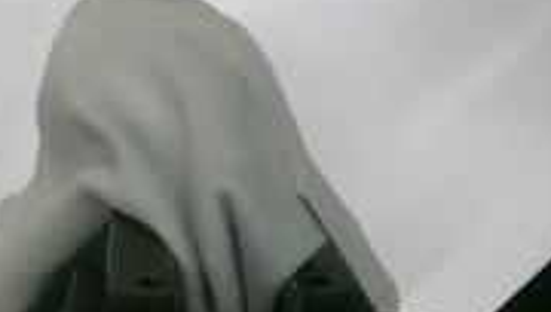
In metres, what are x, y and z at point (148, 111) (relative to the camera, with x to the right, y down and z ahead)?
(-0.019, -0.007, 0.096)

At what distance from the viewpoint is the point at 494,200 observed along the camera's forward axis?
17.20 inches

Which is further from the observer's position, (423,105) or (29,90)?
(423,105)

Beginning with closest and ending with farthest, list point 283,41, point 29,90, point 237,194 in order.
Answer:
1. point 237,194
2. point 29,90
3. point 283,41

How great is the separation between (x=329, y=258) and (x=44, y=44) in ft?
1.143

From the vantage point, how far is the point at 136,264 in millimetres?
86

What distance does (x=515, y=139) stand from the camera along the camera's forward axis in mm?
443

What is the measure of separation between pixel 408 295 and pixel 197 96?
34.9cm

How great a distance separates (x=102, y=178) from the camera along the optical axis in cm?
10.2

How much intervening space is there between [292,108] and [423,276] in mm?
129

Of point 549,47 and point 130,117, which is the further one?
point 549,47

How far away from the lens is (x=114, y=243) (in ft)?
0.295

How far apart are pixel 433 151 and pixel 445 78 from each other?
4.6cm

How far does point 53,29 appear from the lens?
398 mm

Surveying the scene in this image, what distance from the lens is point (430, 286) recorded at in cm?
42.4

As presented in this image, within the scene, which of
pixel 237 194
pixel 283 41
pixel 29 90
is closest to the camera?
pixel 237 194

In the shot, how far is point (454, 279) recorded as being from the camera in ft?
1.400

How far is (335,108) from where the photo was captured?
1.396ft

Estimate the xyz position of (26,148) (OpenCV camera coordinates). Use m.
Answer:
(-0.152, -0.005, 0.386)

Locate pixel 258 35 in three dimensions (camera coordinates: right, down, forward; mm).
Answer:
(-12, -74, 422)

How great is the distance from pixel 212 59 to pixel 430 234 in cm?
34.6

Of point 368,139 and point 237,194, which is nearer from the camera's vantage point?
point 237,194
